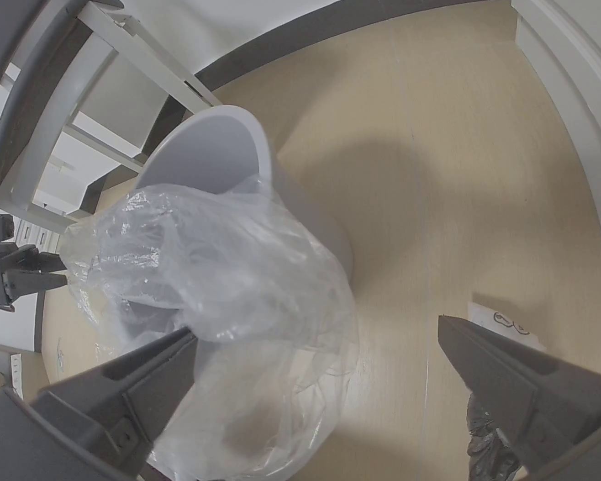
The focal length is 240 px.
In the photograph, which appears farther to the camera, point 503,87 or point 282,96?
point 282,96

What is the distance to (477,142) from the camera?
278 millimetres

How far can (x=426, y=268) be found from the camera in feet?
0.952

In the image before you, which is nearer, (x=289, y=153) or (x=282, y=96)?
(x=289, y=153)

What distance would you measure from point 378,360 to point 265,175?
285 mm

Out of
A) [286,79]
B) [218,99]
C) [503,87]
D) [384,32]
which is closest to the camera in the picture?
[503,87]

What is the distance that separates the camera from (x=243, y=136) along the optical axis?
20.1 cm

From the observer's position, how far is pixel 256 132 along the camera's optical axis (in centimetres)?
15.5

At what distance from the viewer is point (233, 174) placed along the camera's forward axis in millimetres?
287

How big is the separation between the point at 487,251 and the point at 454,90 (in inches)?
11.39

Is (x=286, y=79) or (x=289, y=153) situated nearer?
(x=289, y=153)

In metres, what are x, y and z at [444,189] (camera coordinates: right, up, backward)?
(0.207, 0.068, -0.296)

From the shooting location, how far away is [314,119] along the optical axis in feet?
1.483

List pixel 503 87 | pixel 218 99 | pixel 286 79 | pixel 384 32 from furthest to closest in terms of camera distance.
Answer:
1. pixel 218 99
2. pixel 286 79
3. pixel 384 32
4. pixel 503 87

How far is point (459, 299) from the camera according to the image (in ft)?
0.855

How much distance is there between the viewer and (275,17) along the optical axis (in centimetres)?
47.0

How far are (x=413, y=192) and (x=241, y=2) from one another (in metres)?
0.656

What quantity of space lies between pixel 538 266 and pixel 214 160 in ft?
1.395

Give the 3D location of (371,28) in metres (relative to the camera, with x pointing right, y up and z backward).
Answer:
(0.175, 0.550, -0.447)

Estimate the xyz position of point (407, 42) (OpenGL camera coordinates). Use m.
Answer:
(0.234, 0.440, -0.380)

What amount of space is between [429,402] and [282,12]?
867 mm

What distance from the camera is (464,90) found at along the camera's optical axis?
11.80 inches

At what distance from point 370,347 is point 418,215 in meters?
0.196
